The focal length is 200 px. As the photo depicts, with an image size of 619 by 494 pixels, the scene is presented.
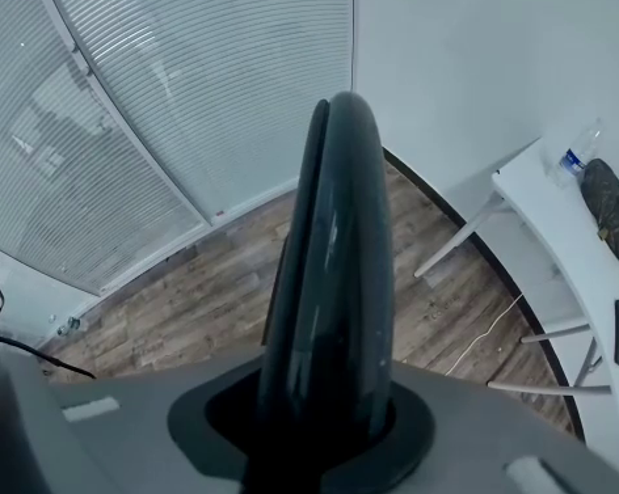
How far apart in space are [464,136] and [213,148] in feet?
4.201

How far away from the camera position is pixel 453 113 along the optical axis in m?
0.756

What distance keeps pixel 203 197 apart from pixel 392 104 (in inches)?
50.93

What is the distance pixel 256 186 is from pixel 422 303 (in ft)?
3.985

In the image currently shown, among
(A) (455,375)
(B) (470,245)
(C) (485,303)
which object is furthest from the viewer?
(B) (470,245)

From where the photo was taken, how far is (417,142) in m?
1.082

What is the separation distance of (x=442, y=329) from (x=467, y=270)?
1.348ft

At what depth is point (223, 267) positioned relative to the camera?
1.152m

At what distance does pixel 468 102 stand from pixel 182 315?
74.26 inches

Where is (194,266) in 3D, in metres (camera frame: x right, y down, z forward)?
(-0.744, 0.126, 1.175)

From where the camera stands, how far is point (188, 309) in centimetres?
104.9

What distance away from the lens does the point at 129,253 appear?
1.047 m

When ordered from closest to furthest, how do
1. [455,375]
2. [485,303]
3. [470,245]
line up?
[455,375]
[485,303]
[470,245]

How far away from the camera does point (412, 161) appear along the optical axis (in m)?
1.224

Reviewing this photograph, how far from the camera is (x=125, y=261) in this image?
1.067 metres

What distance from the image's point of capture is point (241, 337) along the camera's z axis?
3.156ft

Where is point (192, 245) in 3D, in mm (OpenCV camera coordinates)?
(-809, -11, 1249)

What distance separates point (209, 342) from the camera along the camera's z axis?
957 mm

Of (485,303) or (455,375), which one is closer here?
(455,375)

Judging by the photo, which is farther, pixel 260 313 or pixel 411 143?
pixel 411 143

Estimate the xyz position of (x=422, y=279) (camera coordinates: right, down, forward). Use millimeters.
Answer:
(646, 185, 1030)

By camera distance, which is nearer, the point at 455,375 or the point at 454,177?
the point at 455,375

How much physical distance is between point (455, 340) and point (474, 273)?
0.433m
